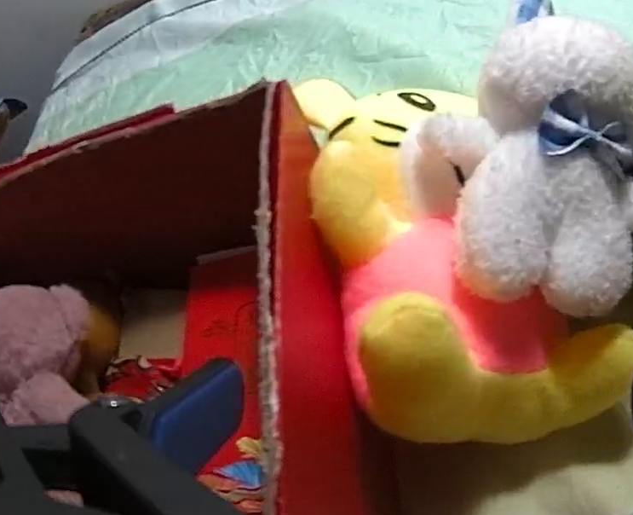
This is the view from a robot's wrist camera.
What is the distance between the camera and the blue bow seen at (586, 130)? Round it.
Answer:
21 centimeters
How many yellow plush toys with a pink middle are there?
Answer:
One
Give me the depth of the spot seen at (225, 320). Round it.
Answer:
30 centimeters
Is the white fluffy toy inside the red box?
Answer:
No
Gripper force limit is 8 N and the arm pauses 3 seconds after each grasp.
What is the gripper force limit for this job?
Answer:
8 N
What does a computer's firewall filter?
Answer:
Network traffic
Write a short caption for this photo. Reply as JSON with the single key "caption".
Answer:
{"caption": "Soft toys in and beside an open red cardboard box"}
